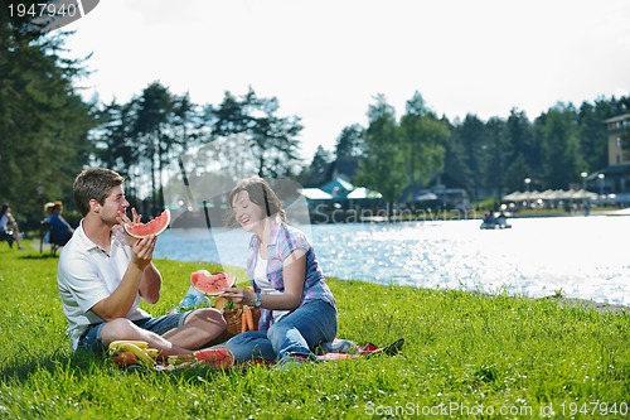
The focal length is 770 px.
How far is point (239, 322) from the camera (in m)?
5.86
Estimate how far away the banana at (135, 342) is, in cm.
484.4
